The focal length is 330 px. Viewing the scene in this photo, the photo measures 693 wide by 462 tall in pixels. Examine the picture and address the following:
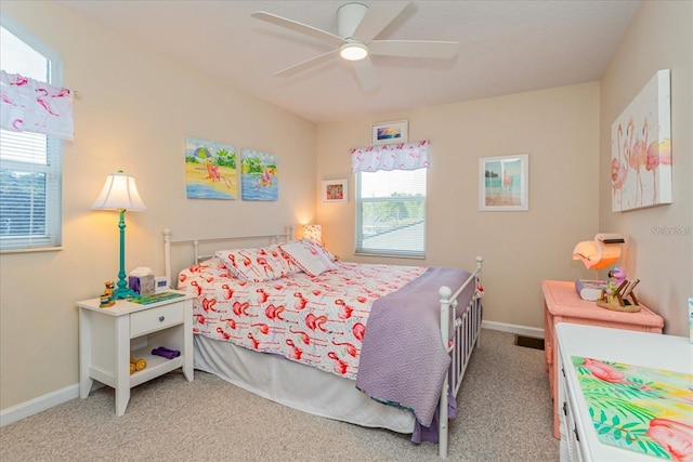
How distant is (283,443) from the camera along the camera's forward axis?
1.79m

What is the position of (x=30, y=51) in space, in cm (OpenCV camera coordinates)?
(-194, -110, 204)

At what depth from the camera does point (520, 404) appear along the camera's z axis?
2148 millimetres

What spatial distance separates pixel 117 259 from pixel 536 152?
3835 mm

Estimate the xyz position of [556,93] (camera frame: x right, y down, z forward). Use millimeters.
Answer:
(2050, -1345, 3260)

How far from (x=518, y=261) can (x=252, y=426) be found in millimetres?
2910

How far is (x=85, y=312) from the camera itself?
2.19 meters

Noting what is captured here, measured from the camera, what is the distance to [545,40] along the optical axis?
7.95 feet

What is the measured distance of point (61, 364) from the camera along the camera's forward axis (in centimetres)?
214

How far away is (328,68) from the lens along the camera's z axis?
287 centimetres

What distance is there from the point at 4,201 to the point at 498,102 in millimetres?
4081

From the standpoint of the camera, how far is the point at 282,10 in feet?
6.85

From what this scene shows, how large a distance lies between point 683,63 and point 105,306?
10.6 feet

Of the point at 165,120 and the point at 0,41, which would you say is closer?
the point at 0,41

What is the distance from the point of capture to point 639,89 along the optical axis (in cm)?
200

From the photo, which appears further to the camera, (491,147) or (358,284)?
(491,147)

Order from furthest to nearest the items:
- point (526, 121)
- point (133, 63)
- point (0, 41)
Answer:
point (526, 121), point (133, 63), point (0, 41)

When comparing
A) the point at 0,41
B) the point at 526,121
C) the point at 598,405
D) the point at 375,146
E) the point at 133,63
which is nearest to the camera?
the point at 598,405

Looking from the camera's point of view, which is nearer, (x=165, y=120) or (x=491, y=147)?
(x=165, y=120)

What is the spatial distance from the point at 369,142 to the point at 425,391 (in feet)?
10.5

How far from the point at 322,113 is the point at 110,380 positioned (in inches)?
130

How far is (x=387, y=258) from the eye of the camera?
13.6 ft

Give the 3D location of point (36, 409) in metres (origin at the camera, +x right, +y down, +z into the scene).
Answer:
(-1.88, 1.08, 2.02)
